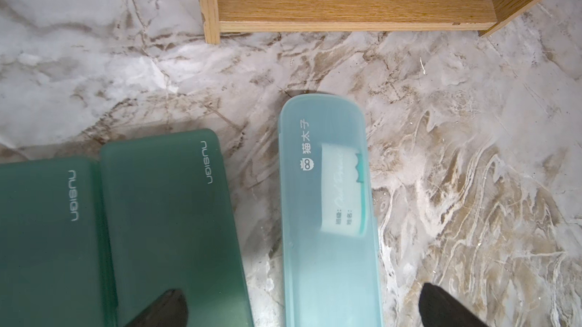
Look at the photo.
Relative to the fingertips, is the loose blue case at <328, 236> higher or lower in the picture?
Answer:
Higher.
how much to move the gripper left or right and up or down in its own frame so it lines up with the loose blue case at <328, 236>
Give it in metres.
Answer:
0.018 metres to the right; 0.041 metres down.
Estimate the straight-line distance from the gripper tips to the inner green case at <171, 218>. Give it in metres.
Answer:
~0.099 metres.
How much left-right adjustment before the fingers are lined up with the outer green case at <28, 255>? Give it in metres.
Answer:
0.143 metres to the left.
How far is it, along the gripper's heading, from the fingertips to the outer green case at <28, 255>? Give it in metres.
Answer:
~0.030 metres.
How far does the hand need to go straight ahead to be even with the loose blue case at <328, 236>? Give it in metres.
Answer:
~0.076 metres.
